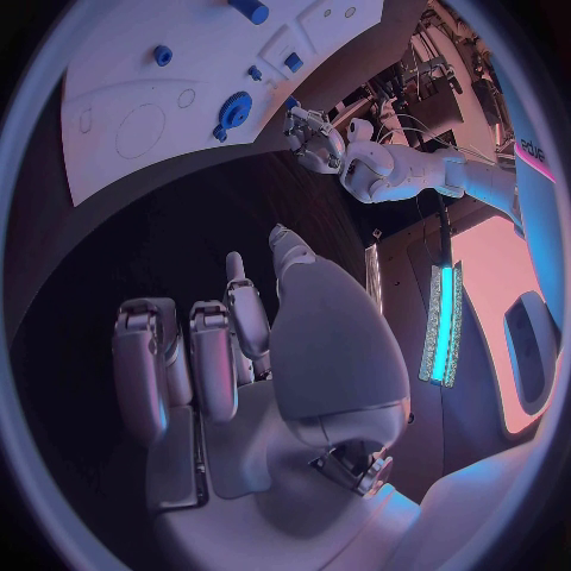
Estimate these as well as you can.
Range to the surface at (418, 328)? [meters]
1.306 m.
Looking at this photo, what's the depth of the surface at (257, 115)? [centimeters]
27.9 cm.
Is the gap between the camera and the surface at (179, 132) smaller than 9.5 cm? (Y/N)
N.
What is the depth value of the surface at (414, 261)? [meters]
1.763 m.
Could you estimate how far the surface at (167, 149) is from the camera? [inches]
6.9 in.
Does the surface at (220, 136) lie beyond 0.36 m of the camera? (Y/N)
N.
